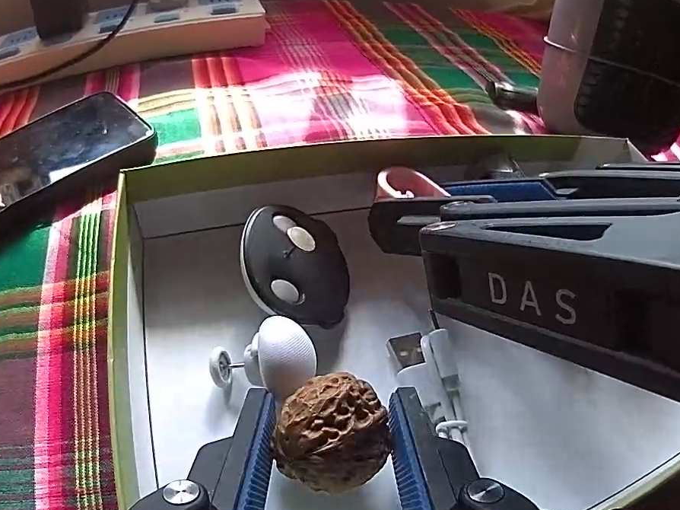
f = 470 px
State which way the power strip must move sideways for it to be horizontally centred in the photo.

right

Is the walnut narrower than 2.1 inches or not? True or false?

true

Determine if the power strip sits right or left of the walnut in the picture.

left

